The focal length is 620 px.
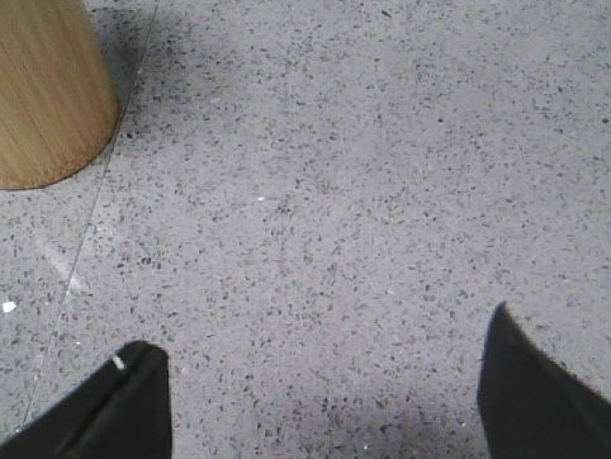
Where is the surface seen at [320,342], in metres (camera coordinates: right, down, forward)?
(0.006, 0.046, 0.257)

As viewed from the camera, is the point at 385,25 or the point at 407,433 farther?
the point at 385,25

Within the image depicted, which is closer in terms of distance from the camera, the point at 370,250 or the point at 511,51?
the point at 370,250

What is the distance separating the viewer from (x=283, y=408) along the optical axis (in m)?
0.244

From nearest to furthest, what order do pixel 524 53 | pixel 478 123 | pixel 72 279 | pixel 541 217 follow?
pixel 72 279
pixel 541 217
pixel 478 123
pixel 524 53

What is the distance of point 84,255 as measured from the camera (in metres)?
0.270

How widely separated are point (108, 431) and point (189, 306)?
0.174 m

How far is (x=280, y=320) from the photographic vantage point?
0.260 metres

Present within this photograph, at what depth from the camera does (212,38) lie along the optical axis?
0.329m

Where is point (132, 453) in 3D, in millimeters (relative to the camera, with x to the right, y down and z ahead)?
(-26, 34, 97)

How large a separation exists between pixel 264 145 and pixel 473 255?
0.110 meters

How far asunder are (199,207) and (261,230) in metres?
0.030

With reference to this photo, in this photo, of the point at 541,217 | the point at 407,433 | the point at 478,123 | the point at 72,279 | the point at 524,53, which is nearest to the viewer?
the point at 407,433

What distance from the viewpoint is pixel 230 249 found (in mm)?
274

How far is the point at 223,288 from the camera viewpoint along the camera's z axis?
0.265 m

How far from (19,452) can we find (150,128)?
238 mm

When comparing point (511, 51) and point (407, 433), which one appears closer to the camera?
point (407, 433)

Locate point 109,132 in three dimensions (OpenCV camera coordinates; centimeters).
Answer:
(-9.2, -4.6, 29.4)

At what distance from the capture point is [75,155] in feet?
0.914

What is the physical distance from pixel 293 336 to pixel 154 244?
7.4 cm

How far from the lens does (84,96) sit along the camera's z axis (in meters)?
0.262

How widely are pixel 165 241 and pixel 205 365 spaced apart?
0.192 ft

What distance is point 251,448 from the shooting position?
0.779 feet
